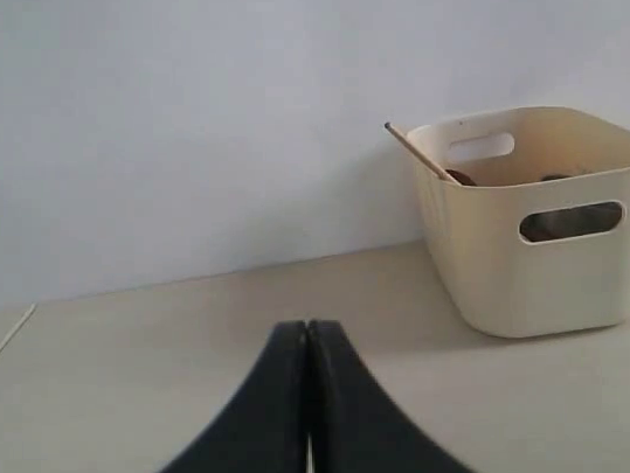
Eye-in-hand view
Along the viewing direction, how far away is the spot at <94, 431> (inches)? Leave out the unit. 19
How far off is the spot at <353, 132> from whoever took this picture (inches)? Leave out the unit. 25
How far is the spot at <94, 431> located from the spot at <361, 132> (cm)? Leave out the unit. 40
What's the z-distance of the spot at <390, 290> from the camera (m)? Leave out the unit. 0.60
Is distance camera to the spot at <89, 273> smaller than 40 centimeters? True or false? False
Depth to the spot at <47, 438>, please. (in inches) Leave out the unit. 19
